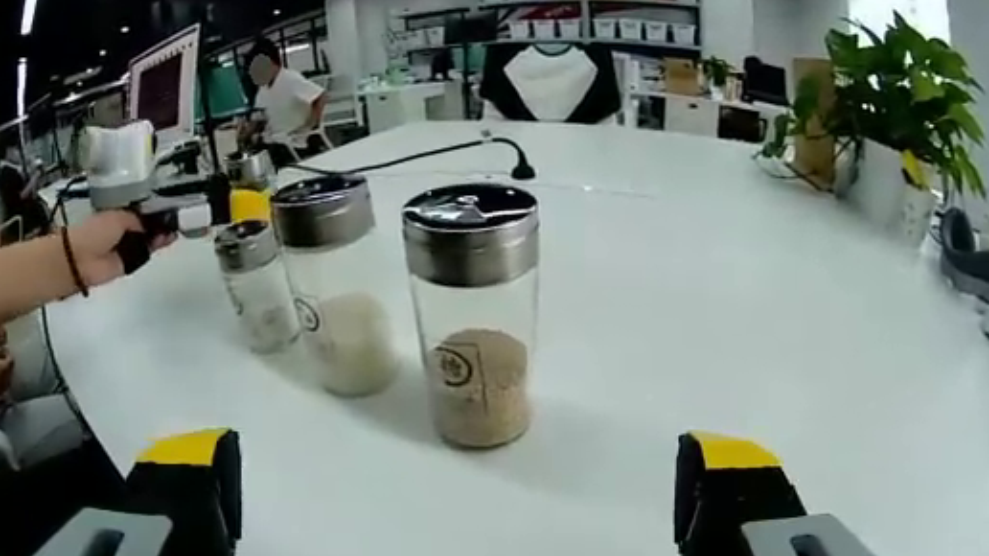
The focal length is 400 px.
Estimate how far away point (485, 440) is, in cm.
18.4
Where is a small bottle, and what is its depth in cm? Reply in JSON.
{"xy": [468, 232], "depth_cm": 14.0}
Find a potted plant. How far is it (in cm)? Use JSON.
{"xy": [715, 66], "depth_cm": 235.1}
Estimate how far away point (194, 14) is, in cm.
140.3
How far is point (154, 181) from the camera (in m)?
0.288
